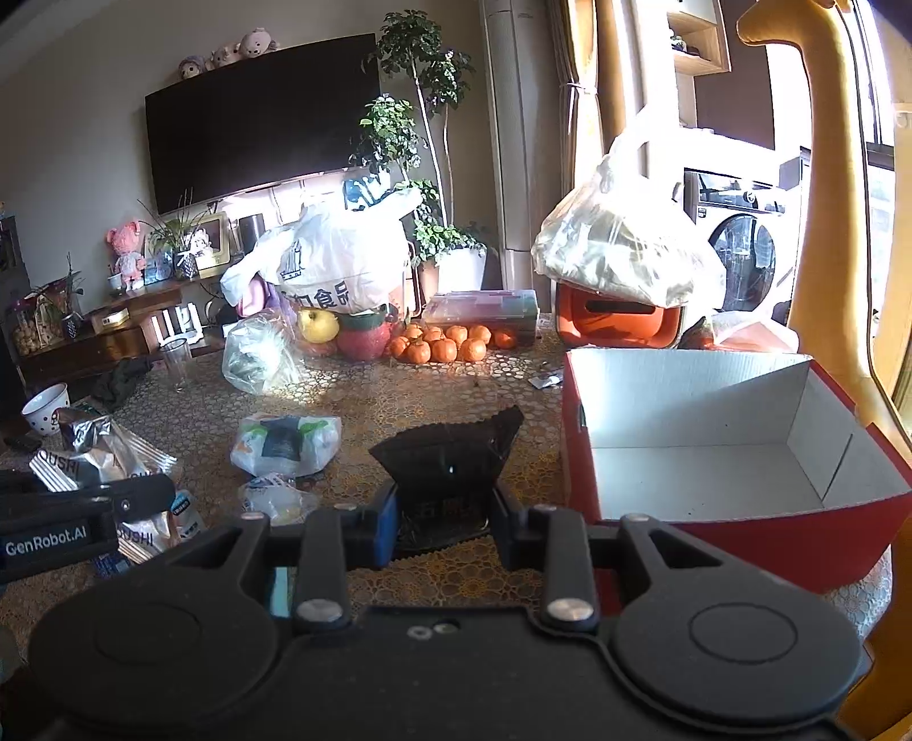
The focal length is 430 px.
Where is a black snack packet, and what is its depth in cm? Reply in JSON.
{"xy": [444, 469], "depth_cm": 12.4}
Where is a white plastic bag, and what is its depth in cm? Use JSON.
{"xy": [619, 237], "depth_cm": 48.4}
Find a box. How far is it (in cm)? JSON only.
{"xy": [748, 451], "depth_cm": 36.7}
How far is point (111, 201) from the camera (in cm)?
159.3
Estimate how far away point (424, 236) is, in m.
1.675
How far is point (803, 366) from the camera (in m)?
0.322
